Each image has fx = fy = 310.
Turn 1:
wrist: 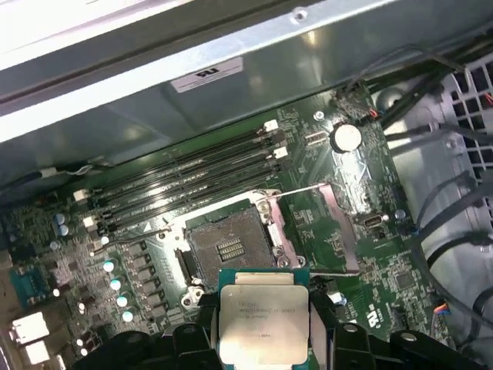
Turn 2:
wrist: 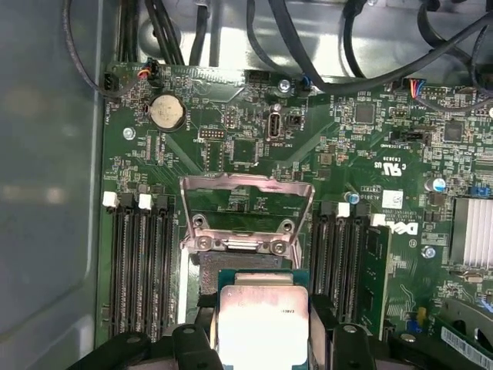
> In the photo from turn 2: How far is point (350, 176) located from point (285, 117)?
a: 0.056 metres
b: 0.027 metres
a: 0.056 metres
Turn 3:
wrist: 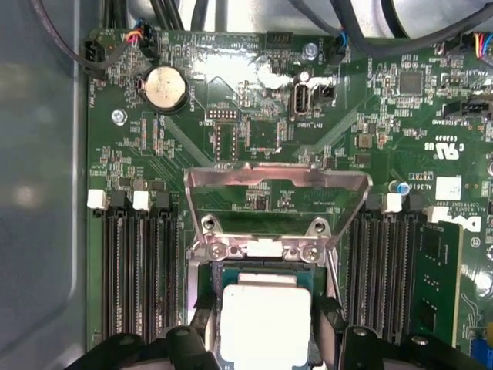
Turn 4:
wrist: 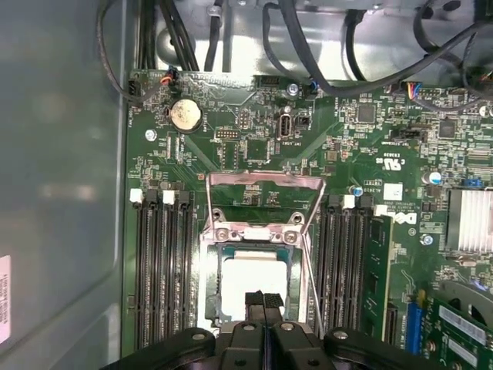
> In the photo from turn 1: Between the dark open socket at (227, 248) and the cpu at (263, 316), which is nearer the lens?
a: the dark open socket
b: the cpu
b: the cpu
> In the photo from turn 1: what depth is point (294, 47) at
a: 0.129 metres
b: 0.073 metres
a: 0.129 metres
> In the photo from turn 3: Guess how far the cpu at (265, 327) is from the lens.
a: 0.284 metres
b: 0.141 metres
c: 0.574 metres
b: 0.141 metres
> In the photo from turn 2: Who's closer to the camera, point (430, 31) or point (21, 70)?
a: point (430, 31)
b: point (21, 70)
b: point (21, 70)
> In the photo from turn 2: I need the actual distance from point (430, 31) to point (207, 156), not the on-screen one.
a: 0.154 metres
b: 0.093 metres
a: 0.154 metres
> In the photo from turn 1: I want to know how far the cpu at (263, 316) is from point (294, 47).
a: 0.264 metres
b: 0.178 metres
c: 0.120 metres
c: 0.120 metres
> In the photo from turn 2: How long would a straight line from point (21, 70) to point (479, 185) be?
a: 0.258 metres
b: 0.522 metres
a: 0.258 metres
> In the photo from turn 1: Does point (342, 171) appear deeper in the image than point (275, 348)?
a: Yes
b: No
a: Yes
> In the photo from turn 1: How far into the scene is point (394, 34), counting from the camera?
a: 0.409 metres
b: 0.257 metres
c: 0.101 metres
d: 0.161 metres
d: 0.161 metres
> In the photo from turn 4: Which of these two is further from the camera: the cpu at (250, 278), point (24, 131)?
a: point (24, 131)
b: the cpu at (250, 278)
b: the cpu at (250, 278)
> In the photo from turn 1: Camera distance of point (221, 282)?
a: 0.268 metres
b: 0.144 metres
b: 0.144 metres
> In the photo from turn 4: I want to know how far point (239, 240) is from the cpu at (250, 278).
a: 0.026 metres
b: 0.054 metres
a: 0.026 metres
